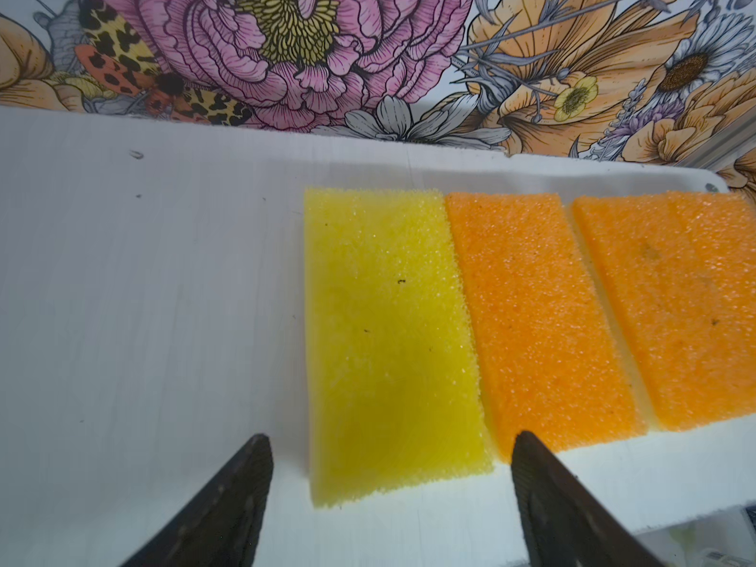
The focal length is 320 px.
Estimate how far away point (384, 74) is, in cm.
37.2
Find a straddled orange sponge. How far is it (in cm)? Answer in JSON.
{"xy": [557, 390], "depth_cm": 13.5}
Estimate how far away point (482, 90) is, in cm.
41.0
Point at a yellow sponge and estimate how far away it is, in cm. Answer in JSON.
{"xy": [398, 428], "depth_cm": 11.3}
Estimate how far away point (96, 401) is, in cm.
11.7
